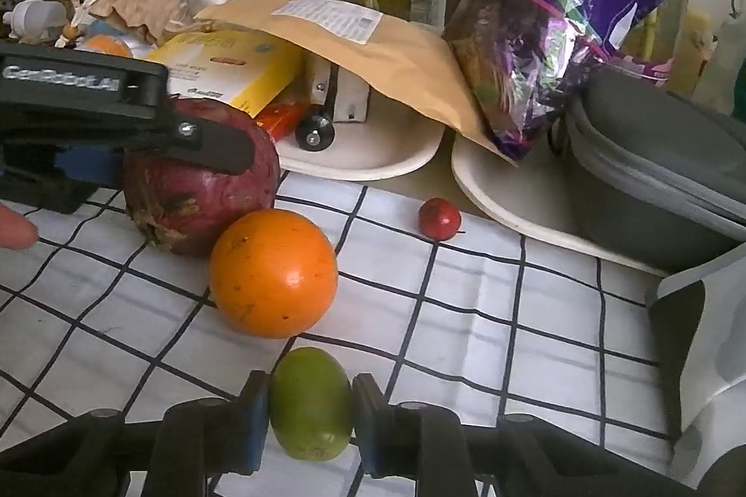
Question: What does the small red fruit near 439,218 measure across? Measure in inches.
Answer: 0.9 inches.

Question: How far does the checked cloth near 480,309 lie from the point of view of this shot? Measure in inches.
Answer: 8.5 inches.

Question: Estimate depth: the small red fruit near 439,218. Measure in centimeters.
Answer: 24.1 centimeters.

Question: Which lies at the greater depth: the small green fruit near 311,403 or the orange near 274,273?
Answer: The orange.

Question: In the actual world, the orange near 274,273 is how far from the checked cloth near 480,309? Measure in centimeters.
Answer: 10.1 centimeters.

